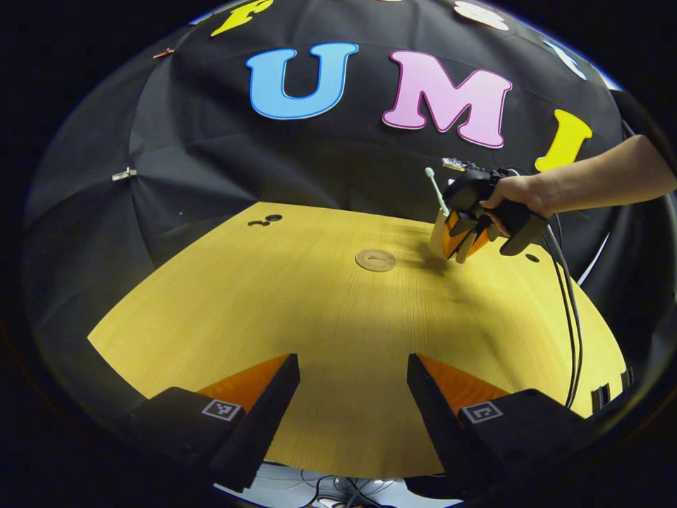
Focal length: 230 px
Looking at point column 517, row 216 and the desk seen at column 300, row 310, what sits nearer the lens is point column 517, row 216.
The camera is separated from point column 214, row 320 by 30 centimetres.
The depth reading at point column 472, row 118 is 43 centimetres.
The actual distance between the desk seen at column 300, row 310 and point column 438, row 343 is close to 22 centimetres.
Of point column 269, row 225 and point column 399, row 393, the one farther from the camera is point column 269, row 225.
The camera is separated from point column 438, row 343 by 28 centimetres.
